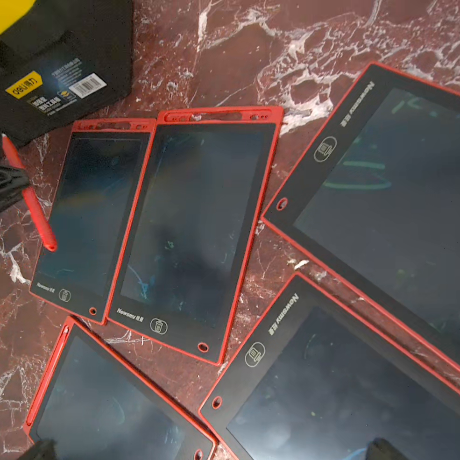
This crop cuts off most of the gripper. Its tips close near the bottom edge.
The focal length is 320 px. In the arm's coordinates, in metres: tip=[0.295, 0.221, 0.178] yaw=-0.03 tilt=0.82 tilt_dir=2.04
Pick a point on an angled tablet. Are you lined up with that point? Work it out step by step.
Angled tablet: pixel (133, 448)
Spot straight below the gripper: (309, 396)
Gap right in the image ≈ -0.167 m
Gap up in the image ≈ -0.054 m
Image right, in the arm's axes = (cos(yaw), sin(yaw)) = (cos(-0.03), sin(-0.03)) = (1.000, -0.030)
Image up, in the arm's axes = (-sin(yaw), cos(yaw)) = (0.030, 1.000)
Move = gap right * image right + gap up * image up = -0.167 * (1.000, -0.030) + (-0.054) * (0.030, 1.000) = (-0.169, -0.049) m
New position = tip + move = (0.295, 0.221) + (-0.169, -0.049) = (0.126, 0.172) m
Distance to move = sqrt((-0.169)^2 + (-0.049)^2) = 0.176 m
Lined up (within 0.02 m)? 0.176 >= 0.02, so no
